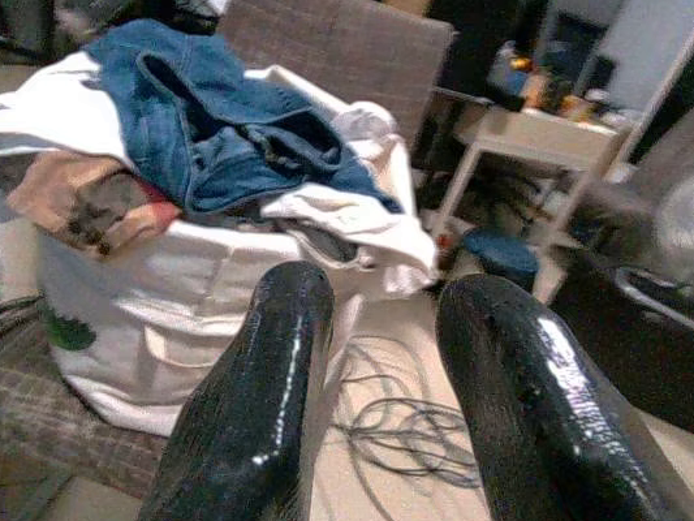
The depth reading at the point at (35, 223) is 39.7 centimeters.
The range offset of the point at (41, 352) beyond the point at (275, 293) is 50.7 centimeters.
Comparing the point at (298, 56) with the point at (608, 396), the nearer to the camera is the point at (608, 396).
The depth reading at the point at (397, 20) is 82.0 centimeters.
